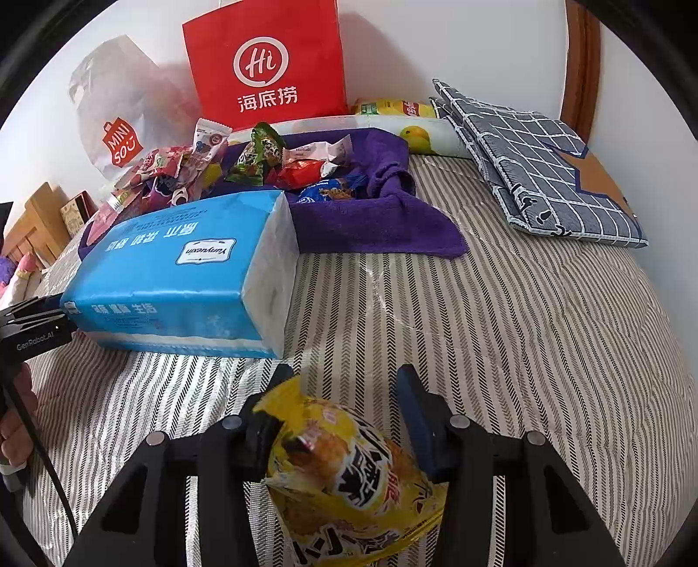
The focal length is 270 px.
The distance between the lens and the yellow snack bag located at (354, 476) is 6.9 centimetres.
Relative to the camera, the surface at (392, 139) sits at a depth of 27.2 centimetres.
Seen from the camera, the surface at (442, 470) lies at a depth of 6.2 centimetres.
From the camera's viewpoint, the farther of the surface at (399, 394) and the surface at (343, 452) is the surface at (399, 394).
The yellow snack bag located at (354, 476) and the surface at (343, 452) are 0.9 centimetres apart.
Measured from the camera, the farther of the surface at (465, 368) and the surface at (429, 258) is the surface at (429, 258).
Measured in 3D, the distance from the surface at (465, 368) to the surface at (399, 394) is 4.2 centimetres.
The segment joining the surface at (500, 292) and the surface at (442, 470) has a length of 13.0 centimetres.
